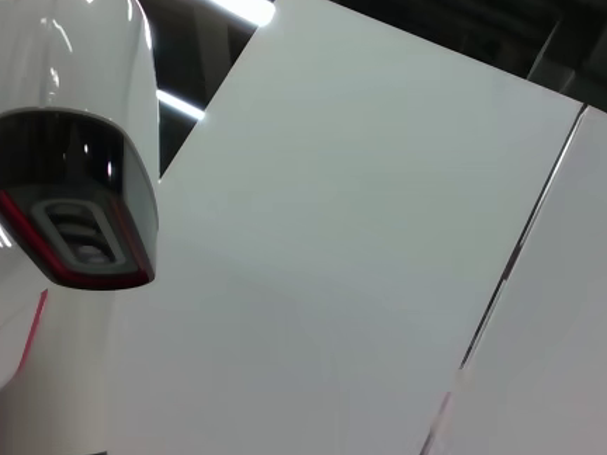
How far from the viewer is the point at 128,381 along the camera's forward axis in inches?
35.39

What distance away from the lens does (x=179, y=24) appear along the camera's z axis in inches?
177.23

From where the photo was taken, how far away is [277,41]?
40.55 inches

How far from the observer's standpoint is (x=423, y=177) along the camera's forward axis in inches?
38.03

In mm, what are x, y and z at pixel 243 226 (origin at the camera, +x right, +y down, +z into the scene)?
(-67, -1, 951)

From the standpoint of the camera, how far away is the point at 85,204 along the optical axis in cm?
31.0

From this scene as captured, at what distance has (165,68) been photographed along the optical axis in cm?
502.5

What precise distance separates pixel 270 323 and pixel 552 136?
1.280 feet

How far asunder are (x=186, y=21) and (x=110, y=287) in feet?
13.786

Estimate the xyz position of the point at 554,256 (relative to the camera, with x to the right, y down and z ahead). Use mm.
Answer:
(277, 32, 937)

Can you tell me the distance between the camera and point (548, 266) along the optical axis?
3.062ft

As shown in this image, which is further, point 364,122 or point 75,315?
point 364,122

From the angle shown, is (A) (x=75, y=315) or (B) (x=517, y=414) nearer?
(A) (x=75, y=315)

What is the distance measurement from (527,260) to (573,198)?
0.093 meters

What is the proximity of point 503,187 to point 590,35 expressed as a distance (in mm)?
2525

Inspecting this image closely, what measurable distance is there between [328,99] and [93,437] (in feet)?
1.862

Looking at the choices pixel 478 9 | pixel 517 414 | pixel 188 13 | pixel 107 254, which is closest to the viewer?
pixel 107 254

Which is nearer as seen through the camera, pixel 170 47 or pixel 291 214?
pixel 291 214

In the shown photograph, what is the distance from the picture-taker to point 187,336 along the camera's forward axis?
0.913 metres

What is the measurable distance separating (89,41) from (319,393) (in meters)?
0.638

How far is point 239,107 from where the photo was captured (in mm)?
1002

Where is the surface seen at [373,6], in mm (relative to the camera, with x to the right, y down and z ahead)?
(309, -985, 3742)

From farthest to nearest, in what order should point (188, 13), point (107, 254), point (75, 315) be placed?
point (188, 13) > point (75, 315) > point (107, 254)
